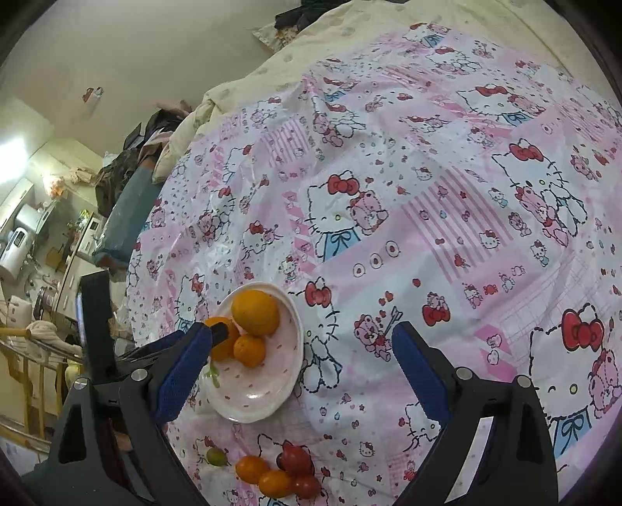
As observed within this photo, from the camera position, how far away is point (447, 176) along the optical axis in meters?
0.213

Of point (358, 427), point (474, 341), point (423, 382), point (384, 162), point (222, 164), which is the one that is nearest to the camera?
point (423, 382)

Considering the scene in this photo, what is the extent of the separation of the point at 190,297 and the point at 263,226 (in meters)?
0.207

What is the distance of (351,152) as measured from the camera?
336 mm

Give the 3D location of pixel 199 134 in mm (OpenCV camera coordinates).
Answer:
(-360, -438, 712)

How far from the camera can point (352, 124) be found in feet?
1.132

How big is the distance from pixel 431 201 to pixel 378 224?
6.8 cm

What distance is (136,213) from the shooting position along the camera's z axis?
60.1cm

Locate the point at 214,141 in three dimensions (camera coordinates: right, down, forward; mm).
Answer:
(-259, -350, 624)

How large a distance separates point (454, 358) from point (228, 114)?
0.837 meters

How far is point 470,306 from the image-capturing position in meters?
0.174

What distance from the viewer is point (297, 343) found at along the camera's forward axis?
10.23 inches

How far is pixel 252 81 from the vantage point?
2.308ft

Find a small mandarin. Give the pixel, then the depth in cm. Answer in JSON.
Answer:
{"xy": [250, 350], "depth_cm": 28.6}

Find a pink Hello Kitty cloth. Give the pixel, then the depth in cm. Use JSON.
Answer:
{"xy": [428, 218], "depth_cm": 22.5}

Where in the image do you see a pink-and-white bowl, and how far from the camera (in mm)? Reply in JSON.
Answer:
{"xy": [272, 405], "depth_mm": 236}

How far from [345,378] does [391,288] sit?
10.3 cm

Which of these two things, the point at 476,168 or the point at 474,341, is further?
the point at 476,168

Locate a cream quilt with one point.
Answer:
[311, 51]

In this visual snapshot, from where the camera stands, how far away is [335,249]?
29.2 centimetres

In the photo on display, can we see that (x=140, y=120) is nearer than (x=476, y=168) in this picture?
No

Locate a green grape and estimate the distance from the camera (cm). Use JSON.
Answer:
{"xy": [217, 456], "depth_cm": 24.1}
